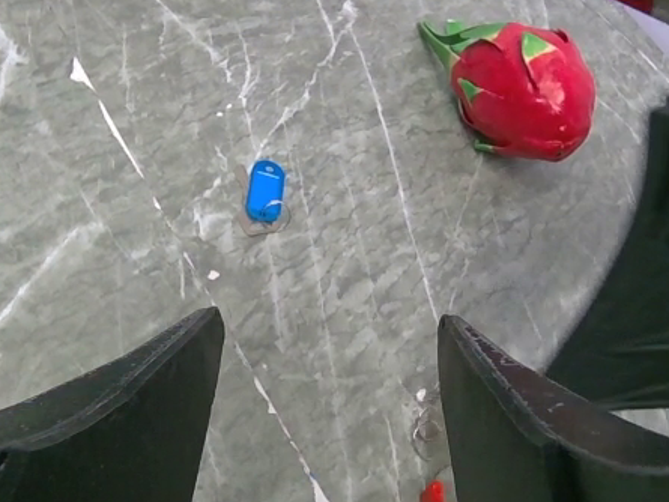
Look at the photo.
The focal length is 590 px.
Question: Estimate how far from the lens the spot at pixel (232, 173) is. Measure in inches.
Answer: 15.1 in

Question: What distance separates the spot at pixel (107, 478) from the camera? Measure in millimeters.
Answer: 84 mm

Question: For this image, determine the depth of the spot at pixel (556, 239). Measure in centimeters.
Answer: 45.5 cm

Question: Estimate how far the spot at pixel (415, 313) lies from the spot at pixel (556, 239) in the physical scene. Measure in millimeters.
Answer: 151 mm

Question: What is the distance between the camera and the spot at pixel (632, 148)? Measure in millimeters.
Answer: 546 mm

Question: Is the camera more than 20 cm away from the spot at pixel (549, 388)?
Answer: no

